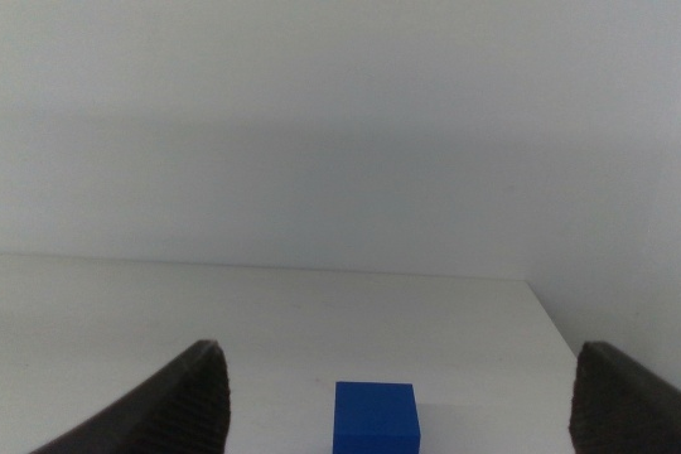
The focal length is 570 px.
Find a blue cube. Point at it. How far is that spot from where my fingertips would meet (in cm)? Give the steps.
Where the fingertips would meet: pixel (406, 378), depth: about 11.9 cm
Blue cube: pixel (375, 416), depth: about 34.0 cm
Forward = object depth - fingertip depth = 34.0 - 11.9 = 22.1 cm
Right of the fingertips: about -0.6 cm
Down from the fingertips: about 8.2 cm
Straight-line distance = sqrt(forward^2 + right^2 + down^2) = sqrt(22.1^2 + (-0.6)^2 + 8.2^2) = 23.6 cm
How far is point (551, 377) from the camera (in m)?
0.483
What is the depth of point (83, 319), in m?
0.519
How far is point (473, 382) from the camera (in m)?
0.469
